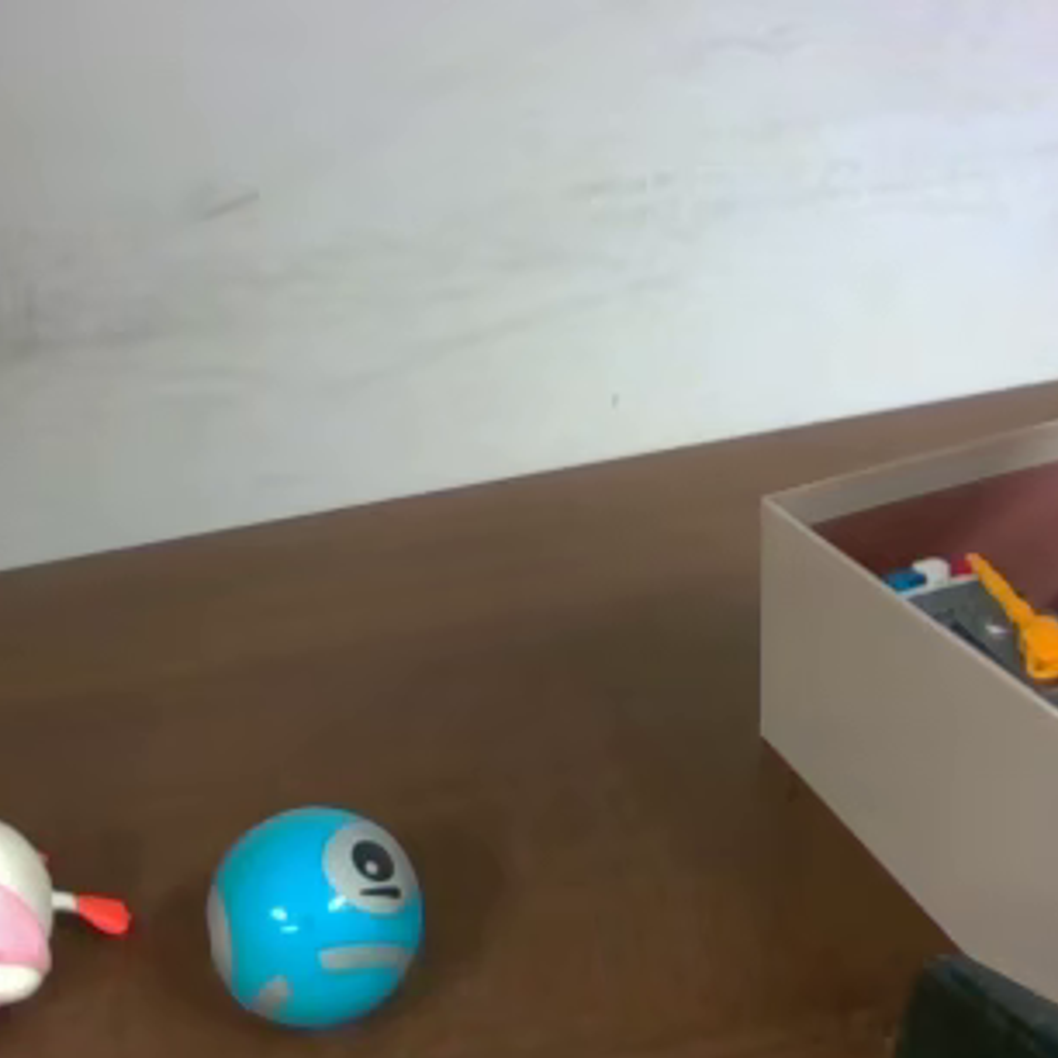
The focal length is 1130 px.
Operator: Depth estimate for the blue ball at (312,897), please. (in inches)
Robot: 11.3
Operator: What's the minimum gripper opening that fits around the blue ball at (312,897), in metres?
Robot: 0.056
